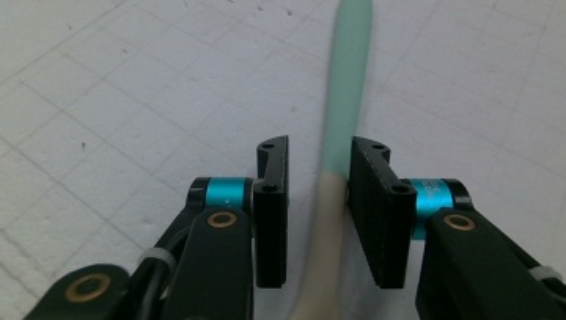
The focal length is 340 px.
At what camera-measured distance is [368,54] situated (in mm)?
145

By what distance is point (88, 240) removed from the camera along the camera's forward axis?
4.05 inches

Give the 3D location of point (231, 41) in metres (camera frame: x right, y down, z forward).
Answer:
(-0.022, -0.052, 0.147)

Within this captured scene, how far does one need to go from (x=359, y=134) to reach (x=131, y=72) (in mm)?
93

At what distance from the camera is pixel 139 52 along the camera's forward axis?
143 millimetres

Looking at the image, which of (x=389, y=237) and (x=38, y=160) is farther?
(x=38, y=160)

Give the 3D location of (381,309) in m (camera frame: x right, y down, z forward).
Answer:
(0.027, 0.041, 0.094)

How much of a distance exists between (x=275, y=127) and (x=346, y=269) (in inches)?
2.25

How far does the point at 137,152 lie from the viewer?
11.8cm

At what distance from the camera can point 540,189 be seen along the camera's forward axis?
0.373 feet

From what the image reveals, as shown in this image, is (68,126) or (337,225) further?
(68,126)

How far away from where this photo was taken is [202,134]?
0.402 feet

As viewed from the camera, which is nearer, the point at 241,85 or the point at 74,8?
the point at 241,85

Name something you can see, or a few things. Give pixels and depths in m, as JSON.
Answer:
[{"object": "handle", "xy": [345, 80], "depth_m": 0.131}]

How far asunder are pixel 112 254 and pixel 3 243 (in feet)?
0.107

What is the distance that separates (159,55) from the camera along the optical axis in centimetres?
14.2

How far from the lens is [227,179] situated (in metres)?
0.080

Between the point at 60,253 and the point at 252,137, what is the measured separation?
0.224 ft
